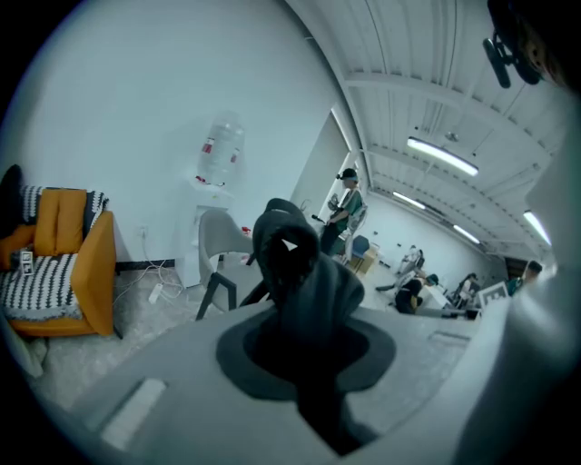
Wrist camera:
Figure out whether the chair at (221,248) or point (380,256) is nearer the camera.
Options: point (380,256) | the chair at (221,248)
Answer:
the chair at (221,248)
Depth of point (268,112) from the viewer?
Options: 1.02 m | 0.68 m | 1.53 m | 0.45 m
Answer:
1.02 m
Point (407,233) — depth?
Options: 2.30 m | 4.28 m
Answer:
4.28 m
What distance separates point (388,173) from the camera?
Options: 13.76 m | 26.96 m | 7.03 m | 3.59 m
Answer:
3.59 m
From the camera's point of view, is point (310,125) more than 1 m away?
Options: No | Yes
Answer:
Yes
